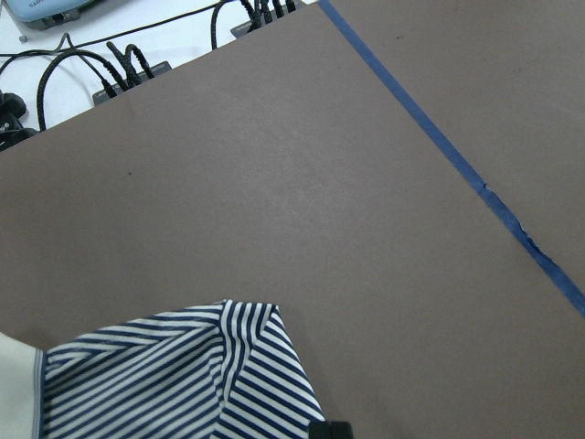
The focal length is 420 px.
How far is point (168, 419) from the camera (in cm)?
25.1
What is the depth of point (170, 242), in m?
0.300
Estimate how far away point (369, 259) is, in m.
0.283
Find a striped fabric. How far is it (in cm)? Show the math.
Pixel: (214, 370)
Opposite edges: (46, 369), (303, 369)
Size in the image = 303 - 46 = 257 px
Real size ≈ 16.0 cm
Distance = focal length * real size / size in the image = 420 * 16.0 / 257 = 26.1 cm
